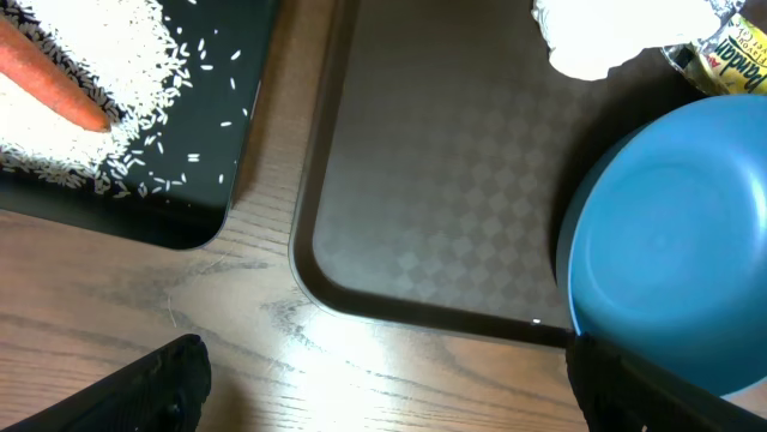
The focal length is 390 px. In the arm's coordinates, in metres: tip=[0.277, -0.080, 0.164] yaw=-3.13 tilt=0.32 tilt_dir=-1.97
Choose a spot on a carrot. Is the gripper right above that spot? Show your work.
Carrot: at (30, 70)
Going straight down, the gripper lands at: (351, 225)
Gap right in the image ≈ -0.174 m
Gap up in the image ≈ 0.093 m
Image right, in the arm's axes = (cos(yaw), sin(yaw)) = (cos(-3.13), sin(-3.13)) = (-1.000, -0.012)
Image up, in the arm's axes = (-sin(yaw), cos(yaw)) = (0.012, -1.000)
Move = gap right × image right + gap up × image up = -0.174 × (-1.000, -0.012) + 0.093 × (0.012, -1.000) = (0.175, -0.091) m
Goal = tip + move = (0.277, -0.080) + (0.175, -0.091) = (0.452, -0.171) m
Length of the move = √(0.175² + (-0.091)²) = 0.197 m
Lined up (within 0.02 m)? 0.197 ≥ 0.02, so no
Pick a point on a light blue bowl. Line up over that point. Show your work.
Light blue bowl: at (662, 247)
Going straight down, the gripper lands at: (351, 225)
Gap right in the image ≈ 0.237 m
Gap up in the image ≈ -0.020 m
Image right, in the arm's axes = (cos(yaw), sin(yaw)) = (cos(-3.13), sin(-3.13)) = (-1.000, -0.012)
Image up, in the arm's axes = (-sin(yaw), cos(yaw)) = (0.012, -1.000)
Move = gap right × image right + gap up × image up = 0.237 × (-1.000, -0.012) + (-0.020) × (0.012, -1.000) = (-0.237, 0.017) m
Goal = tip + move = (0.277, -0.080) + (-0.237, 0.017) = (0.040, -0.063) m
Length of the move = √((-0.237)² + 0.017²) = 0.238 m
Already lined up (within 0.02 m)? 0.238 ≥ 0.02, so no
